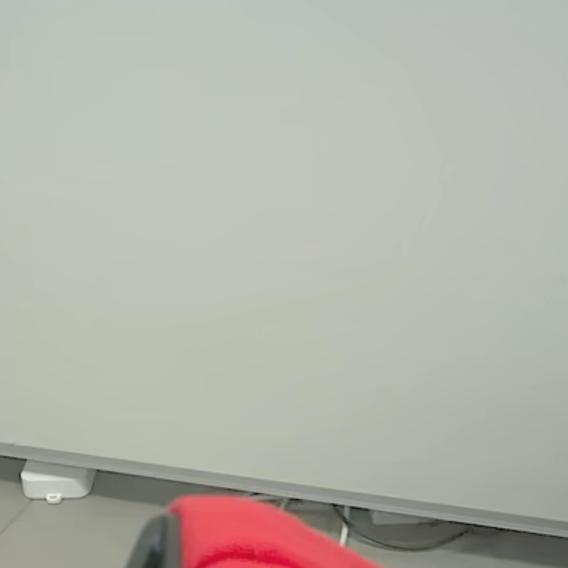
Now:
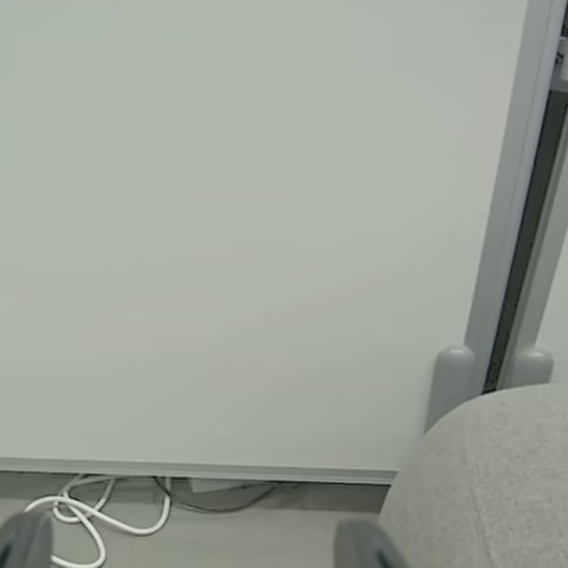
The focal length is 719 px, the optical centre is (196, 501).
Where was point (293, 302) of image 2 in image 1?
[524, 328]
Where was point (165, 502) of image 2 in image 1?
[342, 532]
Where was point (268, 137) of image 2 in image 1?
[522, 139]
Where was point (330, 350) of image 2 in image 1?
[560, 386]
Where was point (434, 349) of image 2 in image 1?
out of view
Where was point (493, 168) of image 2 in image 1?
out of view
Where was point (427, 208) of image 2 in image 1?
out of view
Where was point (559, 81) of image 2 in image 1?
out of view
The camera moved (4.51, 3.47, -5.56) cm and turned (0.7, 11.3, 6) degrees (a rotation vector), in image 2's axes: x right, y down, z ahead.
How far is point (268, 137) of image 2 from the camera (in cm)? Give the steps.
Same point in image 1: (522, 139)
Lens distortion: too large to triangulate
Depth ≈ 63.9 cm
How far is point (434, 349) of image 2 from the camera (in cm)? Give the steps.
Same point in image 1: out of view, so can't triangulate
Depth ≈ 74.3 cm
